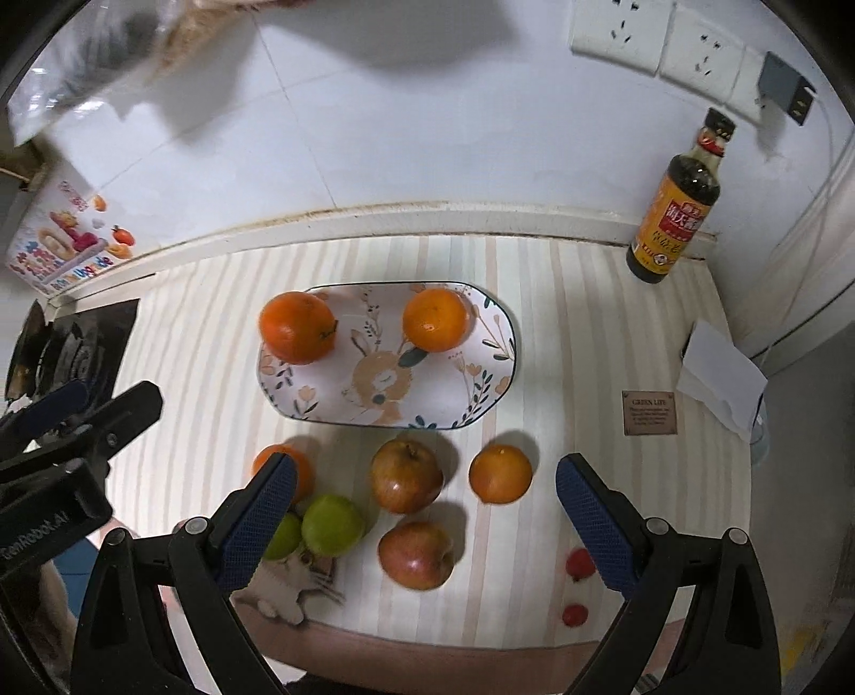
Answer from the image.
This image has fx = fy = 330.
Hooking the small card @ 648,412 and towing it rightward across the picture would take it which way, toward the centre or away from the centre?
Away from the centre.
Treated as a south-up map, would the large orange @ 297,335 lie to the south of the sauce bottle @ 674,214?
No.
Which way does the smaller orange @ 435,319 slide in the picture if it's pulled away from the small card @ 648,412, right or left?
Left.
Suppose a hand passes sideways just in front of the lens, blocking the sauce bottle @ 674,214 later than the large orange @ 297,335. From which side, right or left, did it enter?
Left.
